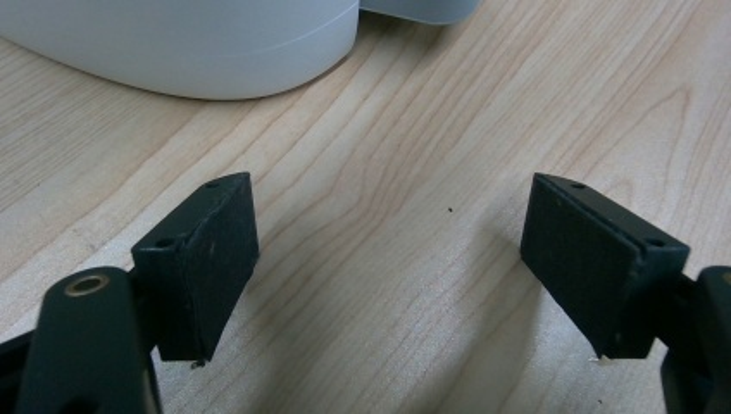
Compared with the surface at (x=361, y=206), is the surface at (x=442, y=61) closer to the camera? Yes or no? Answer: No
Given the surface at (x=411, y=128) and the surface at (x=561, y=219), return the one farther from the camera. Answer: surface at (x=411, y=128)
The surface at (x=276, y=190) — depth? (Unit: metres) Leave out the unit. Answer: 0.111
